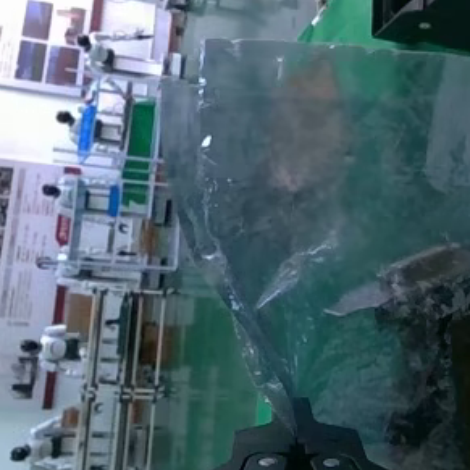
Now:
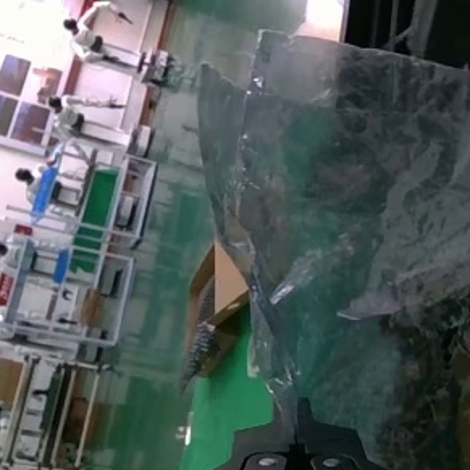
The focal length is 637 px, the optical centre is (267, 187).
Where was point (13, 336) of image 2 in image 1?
[79, 273]
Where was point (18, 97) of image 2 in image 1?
[46, 41]
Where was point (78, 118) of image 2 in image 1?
[108, 54]
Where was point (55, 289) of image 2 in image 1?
[111, 224]
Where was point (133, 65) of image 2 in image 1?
out of view
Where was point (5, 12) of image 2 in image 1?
out of view
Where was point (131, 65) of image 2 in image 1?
out of view
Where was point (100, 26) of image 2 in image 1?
out of view
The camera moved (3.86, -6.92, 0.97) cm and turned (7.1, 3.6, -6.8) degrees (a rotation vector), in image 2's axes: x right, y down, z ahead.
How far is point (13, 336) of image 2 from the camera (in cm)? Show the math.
Match in image 1: (79, 273)
Lens distortion: small
Without the rotation = (79, 273) rotated by (-7.1, -3.6, 6.8) degrees = (16, 331)
Parallax in y = 331 - 336 = -5 px, too small to triangulate
Estimated depth ≈ 621.2 cm
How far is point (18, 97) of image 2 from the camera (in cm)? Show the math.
Match in image 1: (46, 41)
Lens distortion: small
Without the rotation = (46, 41) rotated by (-7.1, -3.6, 6.8) degrees = (20, 92)
Parallax in y = 92 - 97 = -5 px, too small to triangulate
Estimated depth ≈ 759.5 cm
